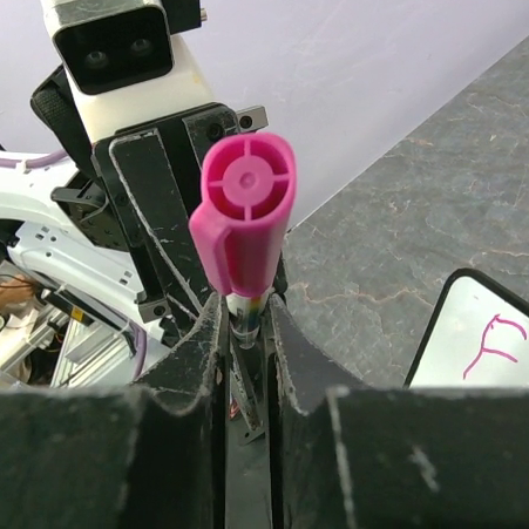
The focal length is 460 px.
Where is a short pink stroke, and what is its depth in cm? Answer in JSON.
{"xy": [496, 318], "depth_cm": 27.5}
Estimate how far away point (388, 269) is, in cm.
55.8
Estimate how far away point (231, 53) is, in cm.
68.7
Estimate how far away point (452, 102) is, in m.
0.70
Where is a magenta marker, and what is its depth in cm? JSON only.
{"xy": [249, 176], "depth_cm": 7.9}
